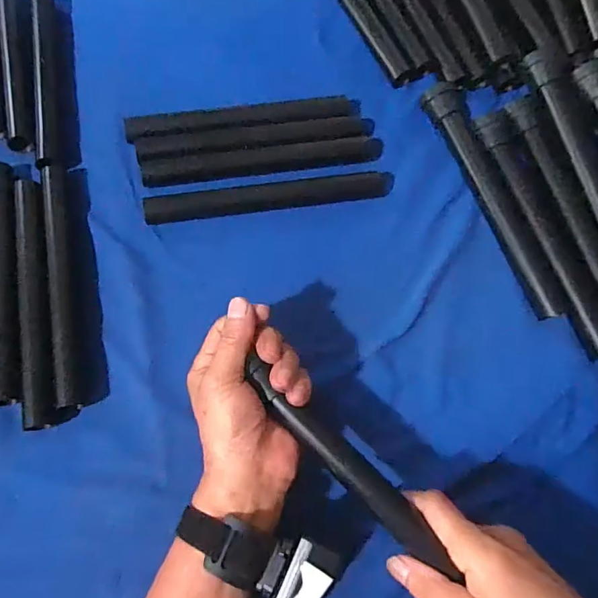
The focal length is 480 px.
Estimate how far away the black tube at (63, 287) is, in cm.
41.7
